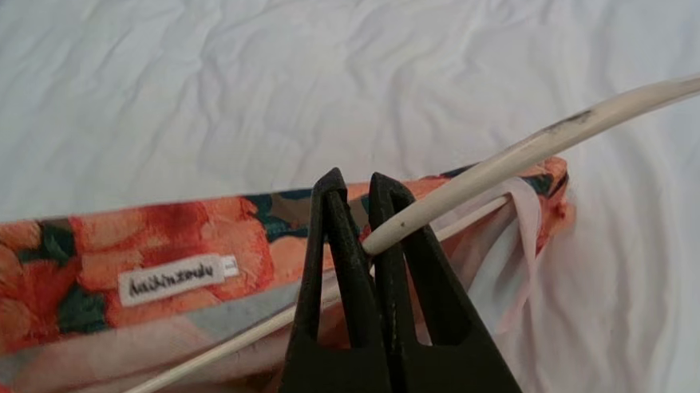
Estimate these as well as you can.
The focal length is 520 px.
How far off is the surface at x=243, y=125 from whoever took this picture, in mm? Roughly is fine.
571 millimeters
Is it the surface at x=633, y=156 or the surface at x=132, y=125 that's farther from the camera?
the surface at x=132, y=125
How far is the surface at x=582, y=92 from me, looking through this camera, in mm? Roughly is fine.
487 millimeters
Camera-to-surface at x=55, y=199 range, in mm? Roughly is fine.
583 millimeters
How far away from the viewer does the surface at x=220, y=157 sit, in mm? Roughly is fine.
561 millimeters
